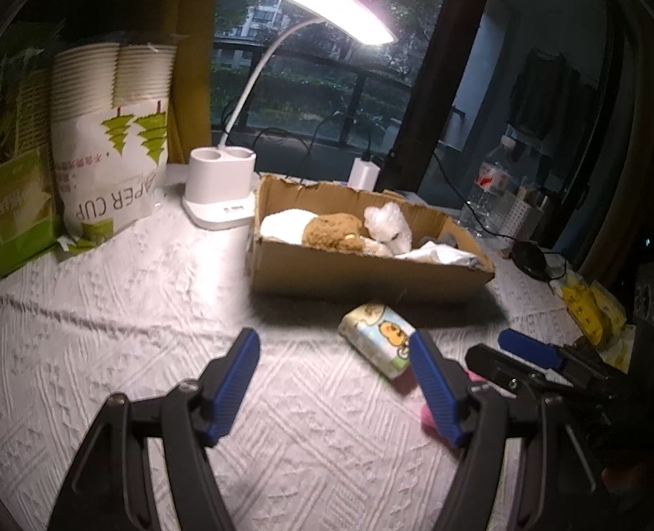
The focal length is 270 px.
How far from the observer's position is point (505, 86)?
1415mm

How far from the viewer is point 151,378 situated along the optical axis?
14.5cm

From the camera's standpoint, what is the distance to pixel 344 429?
0.16 metres

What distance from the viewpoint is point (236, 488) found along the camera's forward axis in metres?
0.11

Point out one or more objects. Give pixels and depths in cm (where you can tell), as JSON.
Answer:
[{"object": "white textured cloth", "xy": [114, 334], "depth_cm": 15.5}, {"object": "paper cup bag", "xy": [109, 158]}, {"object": "lit white desk lamp", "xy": [222, 193], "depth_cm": 32.1}]

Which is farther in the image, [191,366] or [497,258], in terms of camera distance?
[497,258]

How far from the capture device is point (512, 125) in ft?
4.25

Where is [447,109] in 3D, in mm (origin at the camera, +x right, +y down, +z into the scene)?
(264, -346, 480)

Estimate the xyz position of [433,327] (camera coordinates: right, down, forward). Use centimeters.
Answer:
(11.2, 6.5, 26.3)

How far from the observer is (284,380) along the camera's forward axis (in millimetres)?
180

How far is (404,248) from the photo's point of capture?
318mm

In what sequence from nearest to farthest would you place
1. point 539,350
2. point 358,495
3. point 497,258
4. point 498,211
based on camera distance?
1. point 358,495
2. point 539,350
3. point 497,258
4. point 498,211

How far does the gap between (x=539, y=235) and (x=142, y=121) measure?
83.2cm

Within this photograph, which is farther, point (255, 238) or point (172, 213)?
point (172, 213)

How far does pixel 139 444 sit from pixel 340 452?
0.423 ft

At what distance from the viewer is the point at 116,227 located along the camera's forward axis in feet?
0.74

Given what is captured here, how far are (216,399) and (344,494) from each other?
120 millimetres

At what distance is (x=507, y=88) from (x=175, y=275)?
2.38m
